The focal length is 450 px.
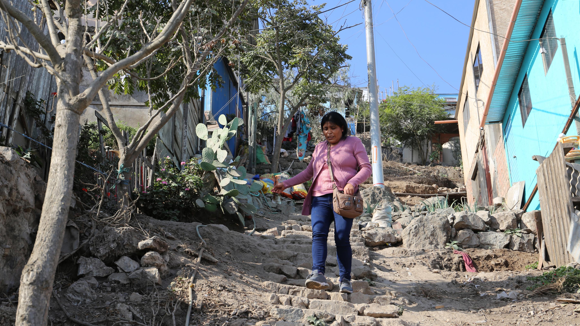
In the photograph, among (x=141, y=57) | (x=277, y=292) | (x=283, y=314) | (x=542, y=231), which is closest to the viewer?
(x=141, y=57)

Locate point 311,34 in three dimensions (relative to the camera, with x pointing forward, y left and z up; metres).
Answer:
(15.98, -0.77, 4.53)

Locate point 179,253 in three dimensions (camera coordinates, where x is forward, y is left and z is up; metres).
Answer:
(4.29, 1.04, -0.85)

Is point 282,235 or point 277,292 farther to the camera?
point 282,235

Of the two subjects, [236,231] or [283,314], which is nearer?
[283,314]

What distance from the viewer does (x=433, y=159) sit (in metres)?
24.7

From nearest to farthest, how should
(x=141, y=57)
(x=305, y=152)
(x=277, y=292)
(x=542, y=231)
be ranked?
(x=141, y=57), (x=277, y=292), (x=542, y=231), (x=305, y=152)

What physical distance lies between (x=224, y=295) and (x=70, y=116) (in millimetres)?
1872

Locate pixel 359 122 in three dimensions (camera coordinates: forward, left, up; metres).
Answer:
(27.23, -4.18, 2.41)

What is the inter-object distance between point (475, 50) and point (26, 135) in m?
11.8

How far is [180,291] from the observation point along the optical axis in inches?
137

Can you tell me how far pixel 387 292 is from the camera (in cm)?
443

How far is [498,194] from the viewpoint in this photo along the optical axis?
10631mm

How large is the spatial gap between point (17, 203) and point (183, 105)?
8.26 metres

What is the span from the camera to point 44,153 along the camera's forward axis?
520cm

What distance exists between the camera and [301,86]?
17.4 metres

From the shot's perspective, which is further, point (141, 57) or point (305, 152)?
point (305, 152)

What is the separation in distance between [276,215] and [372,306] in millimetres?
4945

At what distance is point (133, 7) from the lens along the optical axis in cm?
608

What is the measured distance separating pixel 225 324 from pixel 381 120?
2355cm

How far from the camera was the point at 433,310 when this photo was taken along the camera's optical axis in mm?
4117

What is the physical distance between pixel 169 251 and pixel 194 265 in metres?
0.32

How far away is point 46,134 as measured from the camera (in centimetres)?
561
